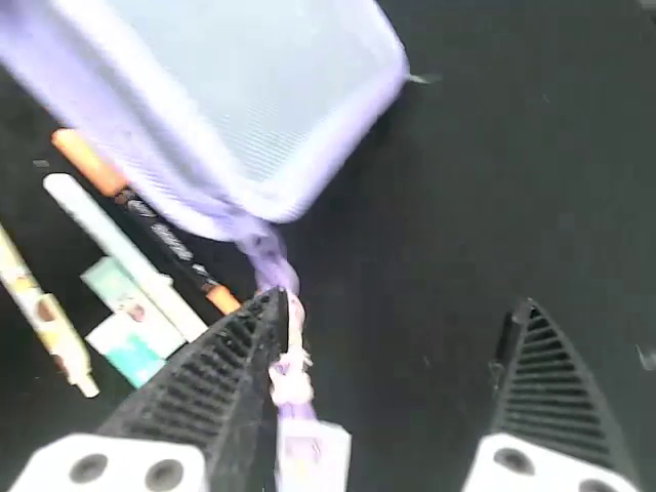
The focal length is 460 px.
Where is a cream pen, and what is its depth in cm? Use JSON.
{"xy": [42, 310], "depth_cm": 24.9}
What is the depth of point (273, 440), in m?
0.270
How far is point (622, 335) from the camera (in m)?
0.327
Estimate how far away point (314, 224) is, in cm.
28.3
